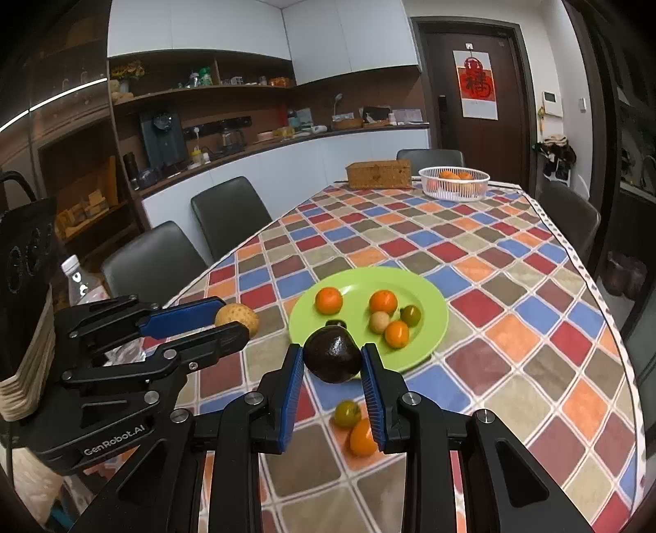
Is point (527,153) or point (207,211) the nearer one?

Point (207,211)

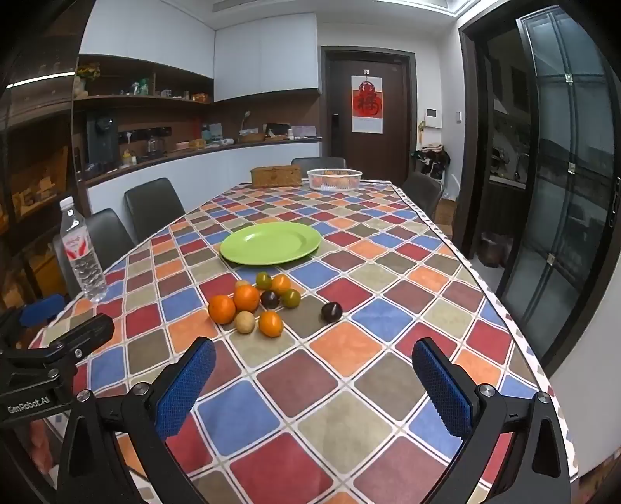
Is point (431,89) or point (231,277) the nearer one?

Point (231,277)

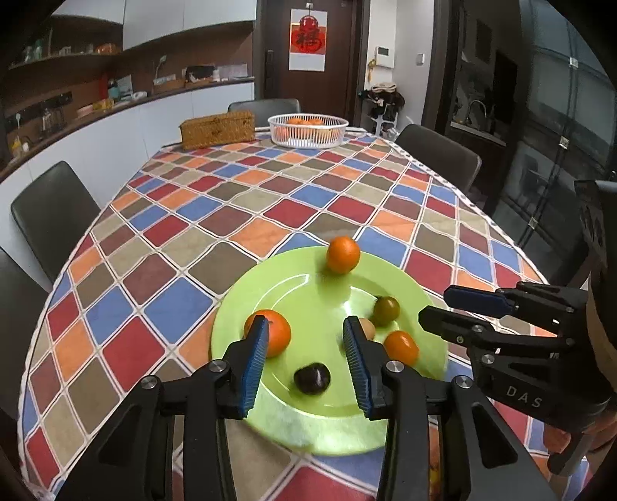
Is point (264,326) or point (216,336) the nearer one?

Point (264,326)

